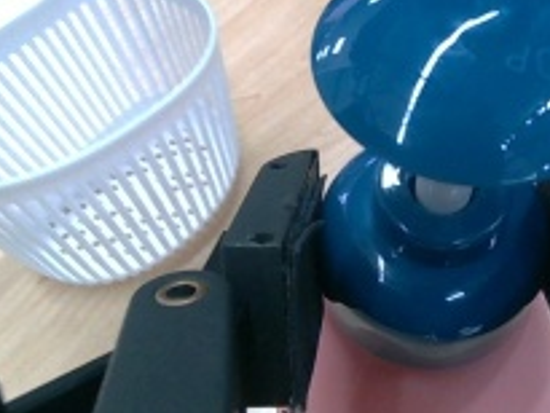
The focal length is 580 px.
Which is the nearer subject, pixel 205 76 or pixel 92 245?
pixel 205 76

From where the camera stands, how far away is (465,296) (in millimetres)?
83

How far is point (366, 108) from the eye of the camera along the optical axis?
63mm

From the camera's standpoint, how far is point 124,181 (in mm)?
253

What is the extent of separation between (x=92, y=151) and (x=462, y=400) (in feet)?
0.576

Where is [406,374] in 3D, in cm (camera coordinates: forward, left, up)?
(9.8, -2.3, -2.9)

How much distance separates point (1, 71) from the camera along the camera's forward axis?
290 millimetres

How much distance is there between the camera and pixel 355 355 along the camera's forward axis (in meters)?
0.102

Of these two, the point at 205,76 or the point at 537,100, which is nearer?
the point at 537,100

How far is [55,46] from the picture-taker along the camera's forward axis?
0.302 m

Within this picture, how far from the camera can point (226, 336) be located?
0.223 feet

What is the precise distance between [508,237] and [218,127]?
0.694 ft

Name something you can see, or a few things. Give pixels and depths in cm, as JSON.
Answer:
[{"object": "white slatted plastic basket", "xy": [52, 138], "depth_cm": 32.7}]

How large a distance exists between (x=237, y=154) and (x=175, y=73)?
0.184 feet

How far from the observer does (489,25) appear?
0.058 metres

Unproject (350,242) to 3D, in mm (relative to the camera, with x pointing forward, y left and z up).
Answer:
(92, -12, -6)

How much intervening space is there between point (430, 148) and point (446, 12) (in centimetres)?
1.5

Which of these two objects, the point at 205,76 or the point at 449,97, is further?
the point at 205,76
